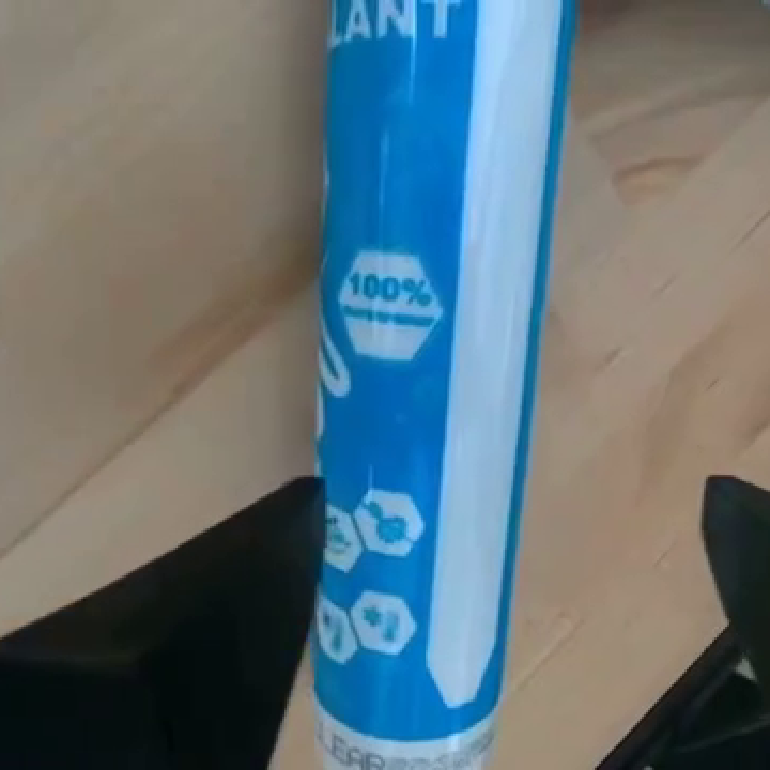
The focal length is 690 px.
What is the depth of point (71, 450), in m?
0.147
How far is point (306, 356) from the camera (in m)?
0.163
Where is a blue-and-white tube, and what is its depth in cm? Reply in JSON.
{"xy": [443, 65], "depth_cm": 11.4}
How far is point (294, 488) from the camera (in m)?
0.099
